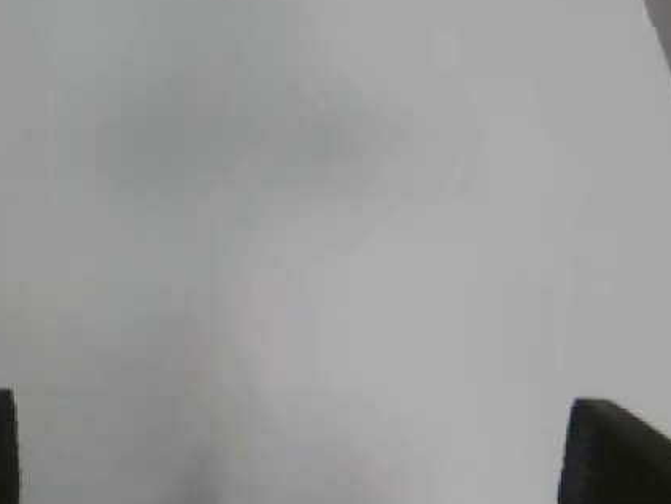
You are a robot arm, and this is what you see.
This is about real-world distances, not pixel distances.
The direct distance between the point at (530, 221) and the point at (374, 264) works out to 7.7 cm.
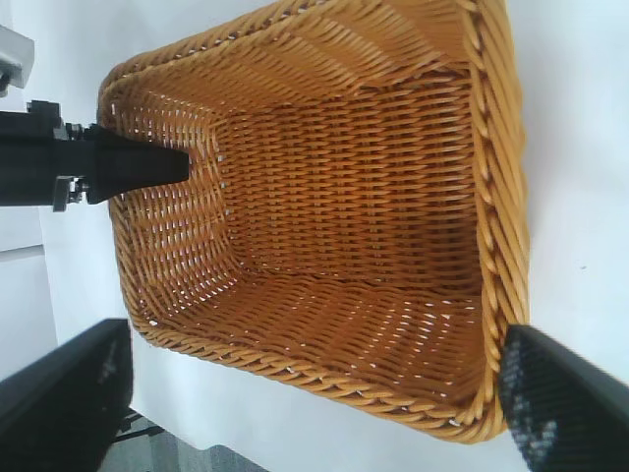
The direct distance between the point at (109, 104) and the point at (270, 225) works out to 13.5 cm.
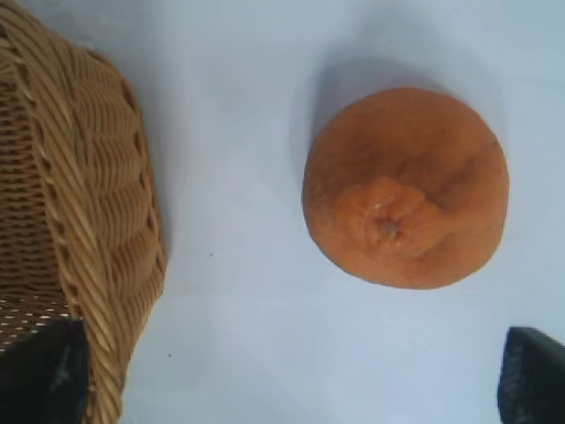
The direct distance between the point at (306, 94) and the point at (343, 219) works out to 7.6 cm.
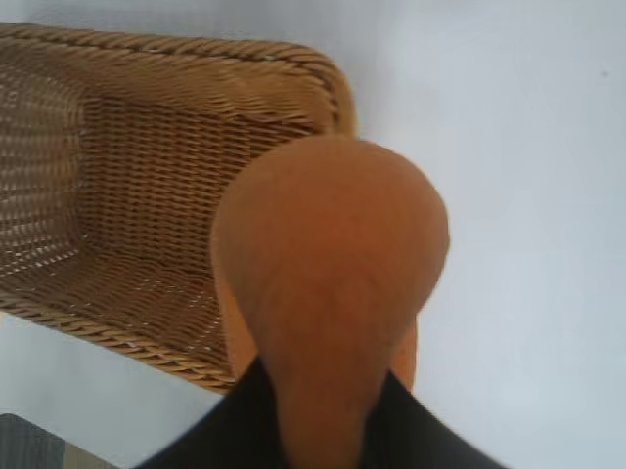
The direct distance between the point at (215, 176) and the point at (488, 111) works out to 18.9 cm.
